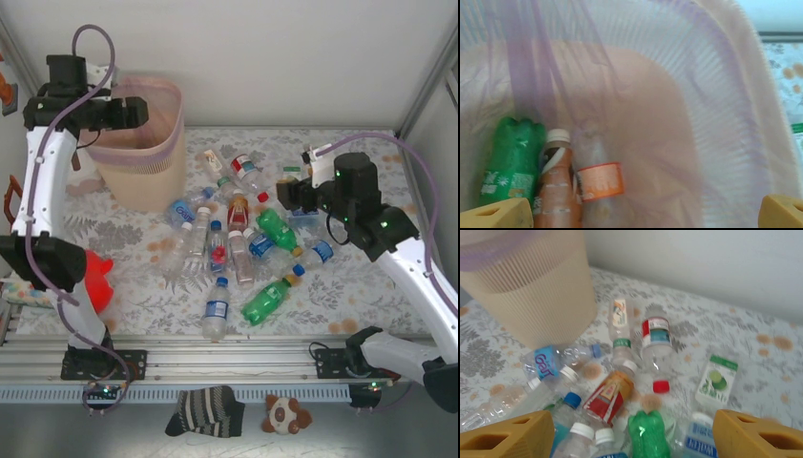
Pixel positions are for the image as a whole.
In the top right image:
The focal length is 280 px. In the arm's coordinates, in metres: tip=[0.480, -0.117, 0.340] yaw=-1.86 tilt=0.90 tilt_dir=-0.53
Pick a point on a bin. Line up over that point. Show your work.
Bin: at (728, 70)
Spot straight below the gripper: (580, 225)
Gap right in the picture ≈ 0.082 m
Gap up in the picture ≈ 0.102 m
Picture right, in the arm's axes = (cos(yaw), sin(yaw)) = (cos(-1.86), sin(-1.86)) = (-0.285, -0.958)
Picture up, in the arm's axes = (-sin(yaw), cos(yaw)) = (0.958, -0.285)
Move = gap right × picture right + gap up × picture up = 0.082 × (-0.285, -0.958) + 0.102 × (0.958, -0.285) = (0.074, -0.108) m
Target = tip + move = (0.480, -0.117) + (0.074, -0.108) = (0.554, -0.225) m
Distance to move = √(0.074² + (-0.108)²) = 0.131 m
Lined up to begin with (within 0.02 m)? 0.131 ≥ 0.02, so no
